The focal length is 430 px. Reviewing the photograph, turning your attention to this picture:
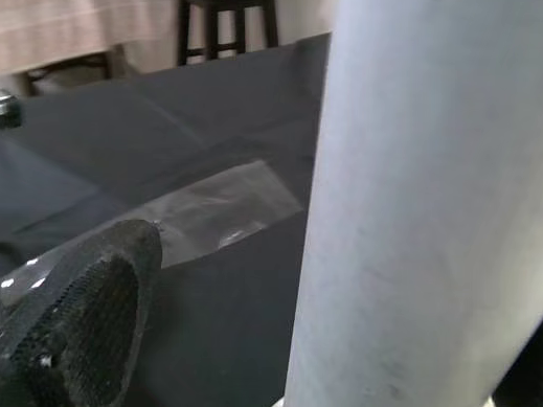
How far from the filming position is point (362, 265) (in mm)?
60

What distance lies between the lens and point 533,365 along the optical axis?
68 millimetres

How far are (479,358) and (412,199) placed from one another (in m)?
0.030

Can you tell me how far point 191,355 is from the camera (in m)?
0.216

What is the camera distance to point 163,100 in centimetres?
39.4

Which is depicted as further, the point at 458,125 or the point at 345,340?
the point at 345,340

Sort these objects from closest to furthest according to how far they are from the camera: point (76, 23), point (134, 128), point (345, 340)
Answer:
point (345, 340) → point (134, 128) → point (76, 23)

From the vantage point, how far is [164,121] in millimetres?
372

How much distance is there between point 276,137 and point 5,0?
690mm

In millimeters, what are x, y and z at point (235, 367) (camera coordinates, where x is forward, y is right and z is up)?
(214, -18, -82)

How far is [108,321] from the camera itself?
0.070 metres

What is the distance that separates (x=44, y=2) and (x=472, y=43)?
0.942m

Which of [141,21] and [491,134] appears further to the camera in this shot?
[141,21]

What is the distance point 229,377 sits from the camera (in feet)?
0.691

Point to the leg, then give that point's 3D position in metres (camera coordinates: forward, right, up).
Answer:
(417, 176), at (0.051, 0.018, 0.003)

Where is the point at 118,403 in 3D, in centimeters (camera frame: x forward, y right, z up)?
(7.3, -2.6, -3.4)

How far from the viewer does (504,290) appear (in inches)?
2.24

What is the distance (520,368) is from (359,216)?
40 millimetres
